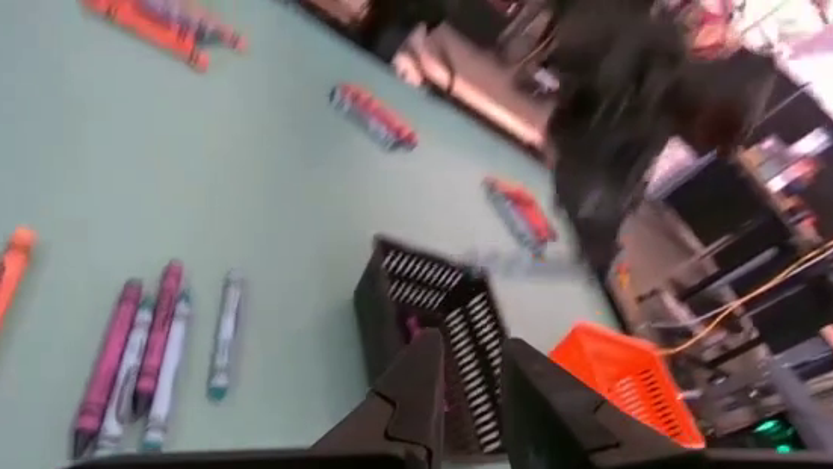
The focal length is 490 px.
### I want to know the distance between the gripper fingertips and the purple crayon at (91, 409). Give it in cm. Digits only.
19

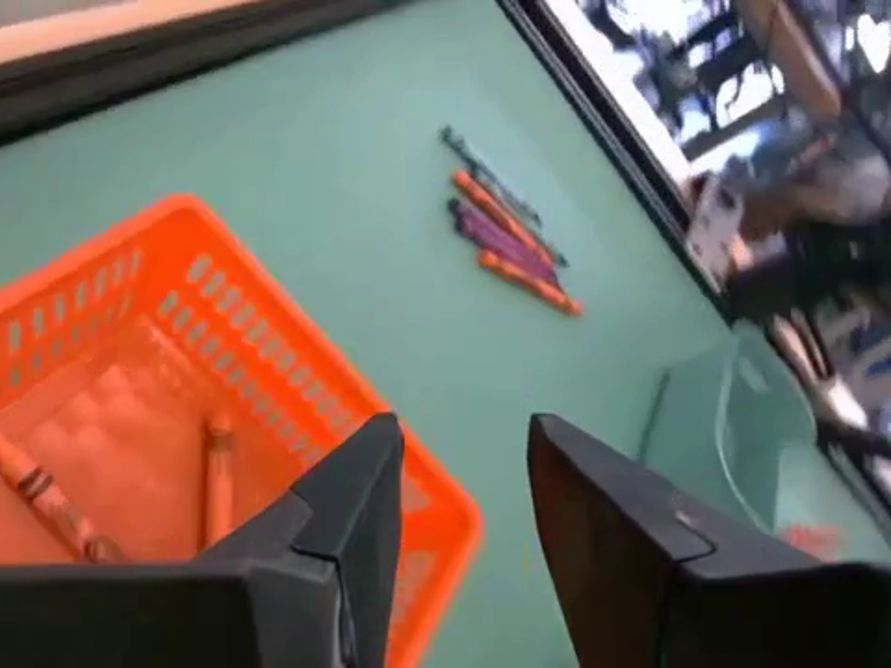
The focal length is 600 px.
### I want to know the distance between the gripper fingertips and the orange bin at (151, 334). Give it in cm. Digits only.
15

